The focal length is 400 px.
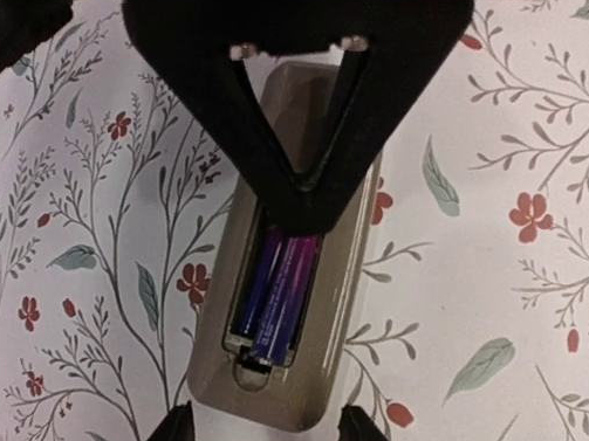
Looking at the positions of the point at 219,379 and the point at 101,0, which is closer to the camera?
the point at 219,379

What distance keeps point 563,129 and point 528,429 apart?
117 mm

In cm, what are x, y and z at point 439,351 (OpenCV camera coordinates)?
(5.1, 4.5, 12.9)

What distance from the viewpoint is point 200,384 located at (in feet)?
0.40

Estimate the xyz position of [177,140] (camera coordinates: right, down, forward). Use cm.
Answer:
(-5.1, -3.5, 16.8)

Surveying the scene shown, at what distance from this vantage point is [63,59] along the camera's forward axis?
0.20 meters

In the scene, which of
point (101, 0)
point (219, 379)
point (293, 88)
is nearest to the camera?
point (219, 379)

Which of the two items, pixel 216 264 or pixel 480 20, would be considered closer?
pixel 216 264

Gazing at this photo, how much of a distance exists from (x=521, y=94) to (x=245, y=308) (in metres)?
0.14

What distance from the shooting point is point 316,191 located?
10.8cm

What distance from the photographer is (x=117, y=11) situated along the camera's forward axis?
201mm

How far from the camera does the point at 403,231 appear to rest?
0.462ft

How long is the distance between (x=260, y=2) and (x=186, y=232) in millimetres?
112

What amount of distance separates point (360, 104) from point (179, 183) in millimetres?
100

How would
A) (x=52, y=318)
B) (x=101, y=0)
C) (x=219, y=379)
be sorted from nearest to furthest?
(x=219, y=379)
(x=52, y=318)
(x=101, y=0)

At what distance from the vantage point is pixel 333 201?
11.0 centimetres

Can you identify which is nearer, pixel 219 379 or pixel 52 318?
pixel 219 379

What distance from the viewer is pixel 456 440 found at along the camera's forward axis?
0.12 meters

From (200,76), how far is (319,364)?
8.8cm

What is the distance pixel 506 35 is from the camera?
15.0cm

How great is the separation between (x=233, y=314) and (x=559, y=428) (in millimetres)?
127

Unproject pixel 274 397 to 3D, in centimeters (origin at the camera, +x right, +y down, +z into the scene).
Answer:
(-0.6, 5.5, 11.6)

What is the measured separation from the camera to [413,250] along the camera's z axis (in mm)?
139
